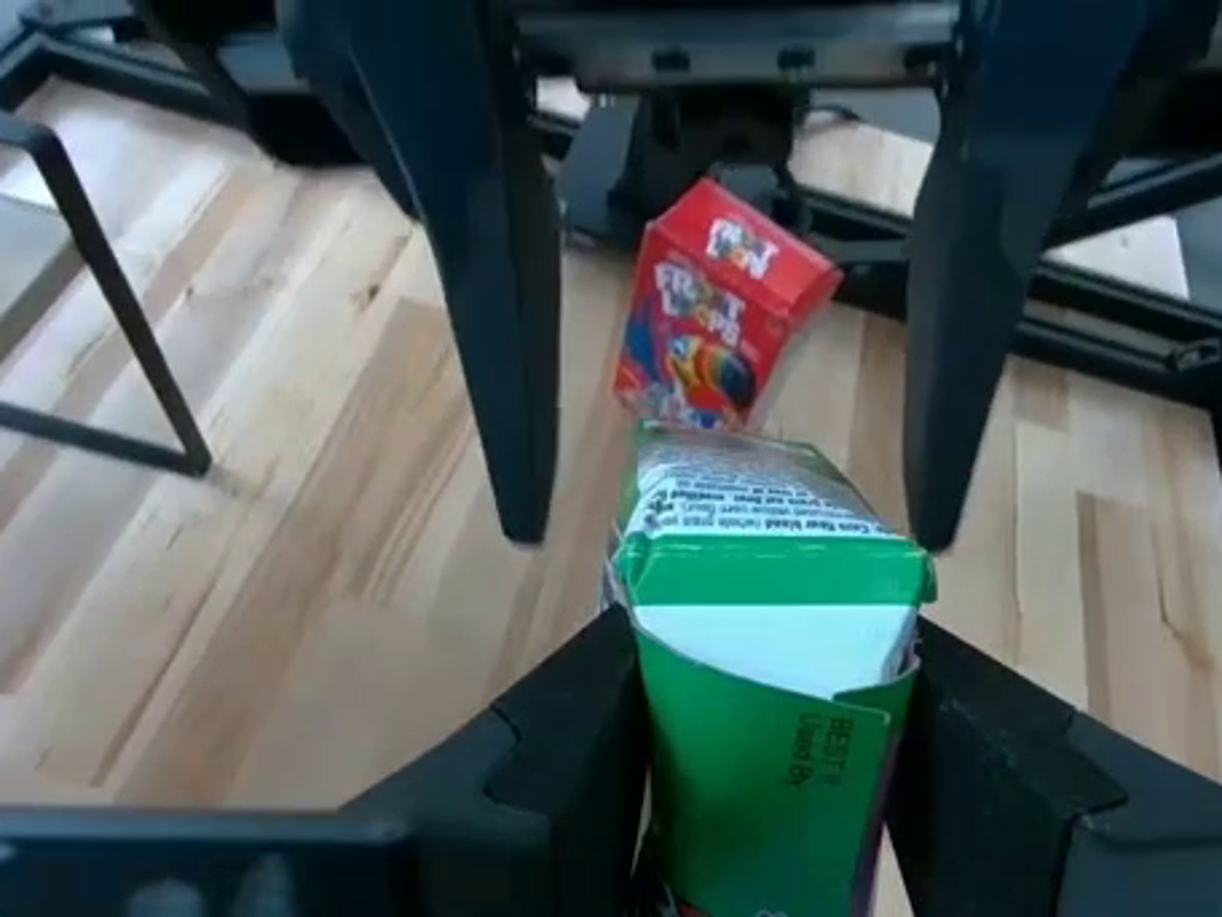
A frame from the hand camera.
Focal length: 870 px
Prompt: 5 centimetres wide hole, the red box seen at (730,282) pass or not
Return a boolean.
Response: false

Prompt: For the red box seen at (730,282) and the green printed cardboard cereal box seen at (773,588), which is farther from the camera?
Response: red box

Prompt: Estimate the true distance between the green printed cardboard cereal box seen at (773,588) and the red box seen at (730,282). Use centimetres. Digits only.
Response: 28.5

